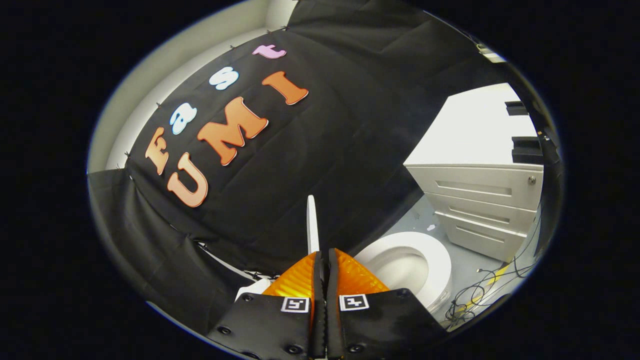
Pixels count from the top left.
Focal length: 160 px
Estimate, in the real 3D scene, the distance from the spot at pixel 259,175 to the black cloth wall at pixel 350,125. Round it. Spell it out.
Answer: Sixty-seven centimetres.
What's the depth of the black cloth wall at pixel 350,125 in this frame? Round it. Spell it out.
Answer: Ninety-eight centimetres.
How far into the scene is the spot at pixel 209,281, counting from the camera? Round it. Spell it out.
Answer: Seventy centimetres.
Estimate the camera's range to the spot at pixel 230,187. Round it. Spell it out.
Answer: Ninety-one centimetres.
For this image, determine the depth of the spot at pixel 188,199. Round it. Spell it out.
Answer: Eighty-six centimetres.
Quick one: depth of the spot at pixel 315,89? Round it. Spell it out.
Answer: Eighty-nine centimetres.
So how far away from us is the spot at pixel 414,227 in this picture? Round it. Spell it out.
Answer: Ninety-nine centimetres.
